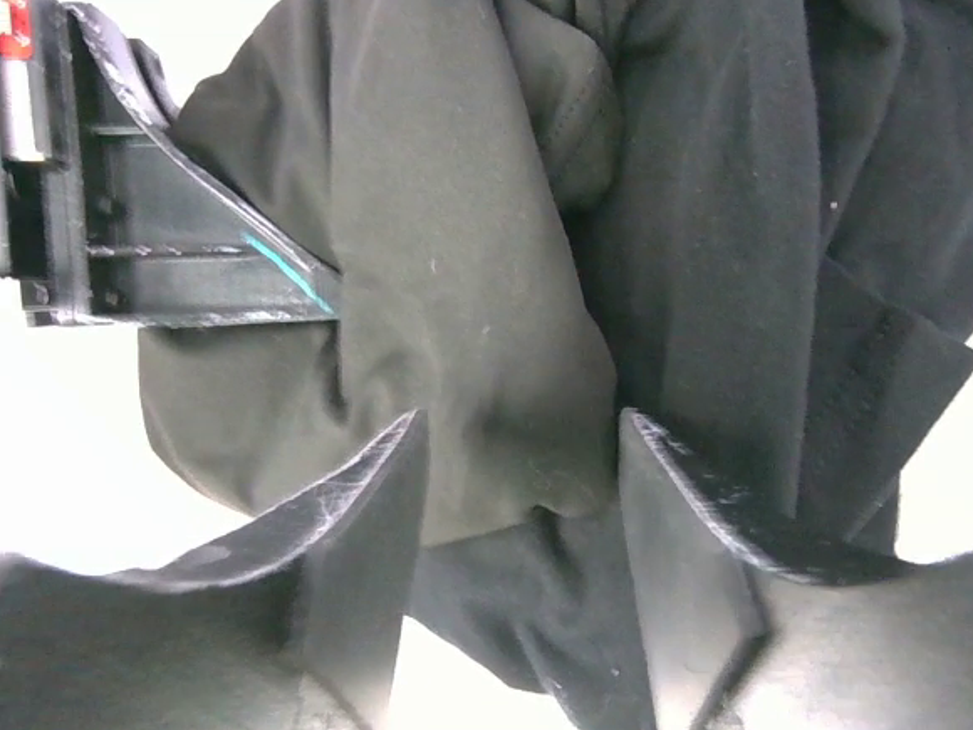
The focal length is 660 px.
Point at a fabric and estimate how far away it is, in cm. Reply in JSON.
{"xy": [712, 183], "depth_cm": 13.4}
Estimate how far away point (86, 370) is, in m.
0.483
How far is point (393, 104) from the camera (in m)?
0.152
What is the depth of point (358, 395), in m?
0.190
